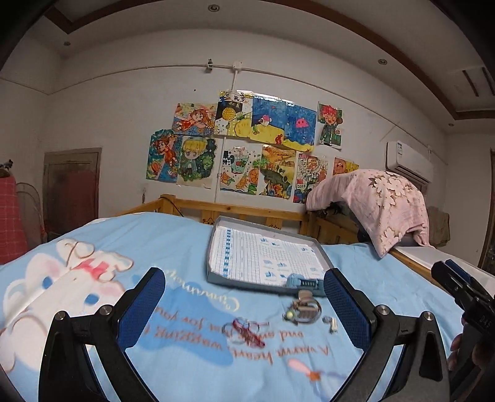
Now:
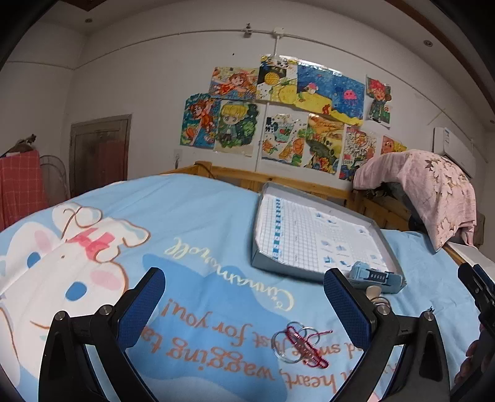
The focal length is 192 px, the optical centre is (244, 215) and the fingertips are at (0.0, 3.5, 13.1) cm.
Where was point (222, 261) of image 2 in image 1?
[185, 278]
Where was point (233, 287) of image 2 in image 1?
[193, 296]
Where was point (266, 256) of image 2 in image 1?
[217, 274]
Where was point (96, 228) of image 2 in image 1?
[93, 259]
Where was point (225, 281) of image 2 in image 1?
[188, 292]
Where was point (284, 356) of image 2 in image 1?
[232, 339]
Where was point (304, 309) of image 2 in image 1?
[248, 309]
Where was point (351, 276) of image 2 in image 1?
[287, 285]
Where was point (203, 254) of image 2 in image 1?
[171, 274]
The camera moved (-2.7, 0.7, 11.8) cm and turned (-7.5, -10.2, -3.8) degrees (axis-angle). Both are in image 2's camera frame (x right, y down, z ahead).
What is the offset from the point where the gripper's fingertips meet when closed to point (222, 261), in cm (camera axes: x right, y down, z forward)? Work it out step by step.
Same point in image 1: (185, 278)
Lens distortion: too large to triangulate
Depth ≈ 27.0 cm
Right of the camera ≈ -3.3 cm
Down from the camera ≈ 6.6 cm
Offset = (right, down, depth) - fingertips = (-3.3, 6.6, 27.0) - (0.0, 3.5, 13.1) = (-3.3, 3.1, 13.9) cm
Is that point where the fingertips would close? no
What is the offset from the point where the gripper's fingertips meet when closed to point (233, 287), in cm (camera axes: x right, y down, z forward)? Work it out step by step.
Same point in image 1: (193, 296)
Lens distortion: too large to triangulate
Depth ≈ 23.8 cm
Right of the camera ≈ -1.5 cm
Down from the camera ≈ 9.4 cm
Offset = (right, down, depth) - fingertips = (-1.5, 9.4, 23.8) - (0.0, 3.5, 13.1) = (-1.5, 5.9, 10.7) cm
Is that point where the fingertips would close? no
